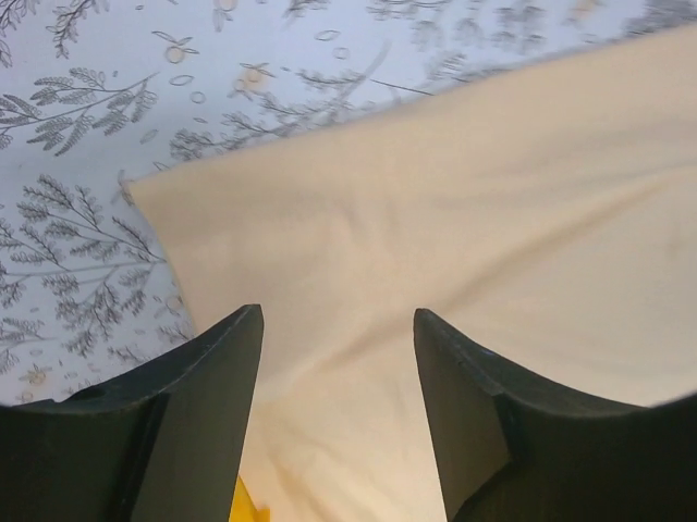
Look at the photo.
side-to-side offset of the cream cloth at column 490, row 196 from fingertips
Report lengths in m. 0.091 right
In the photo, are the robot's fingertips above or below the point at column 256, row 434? above
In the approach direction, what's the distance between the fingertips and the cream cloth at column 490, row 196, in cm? 11.5
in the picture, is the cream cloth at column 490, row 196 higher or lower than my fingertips higher
